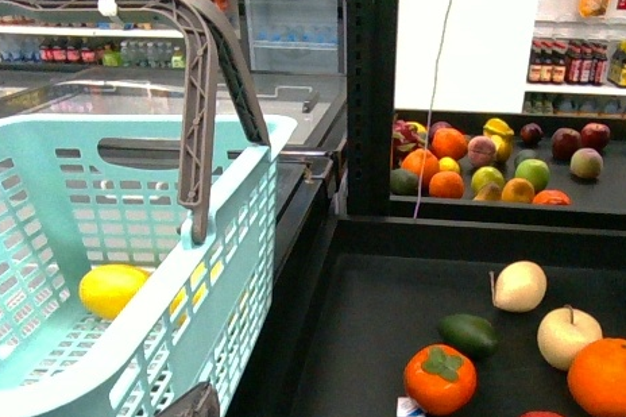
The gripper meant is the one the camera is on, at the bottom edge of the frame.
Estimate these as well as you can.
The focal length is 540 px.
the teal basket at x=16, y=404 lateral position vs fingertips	Left: 133 mm
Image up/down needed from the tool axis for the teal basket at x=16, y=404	Down
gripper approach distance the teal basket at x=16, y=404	59 mm
